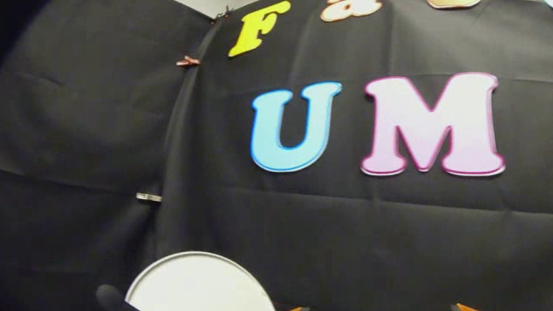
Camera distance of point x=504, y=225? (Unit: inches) 16.8 in
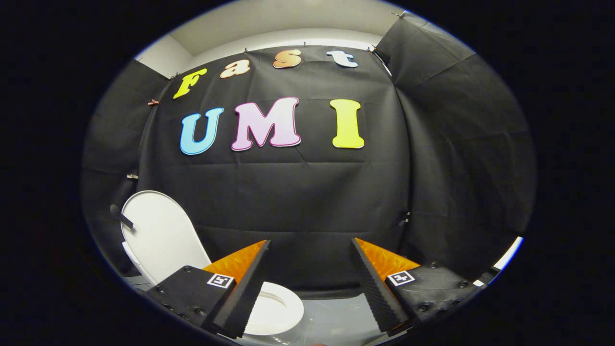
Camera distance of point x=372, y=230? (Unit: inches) 26.1 in
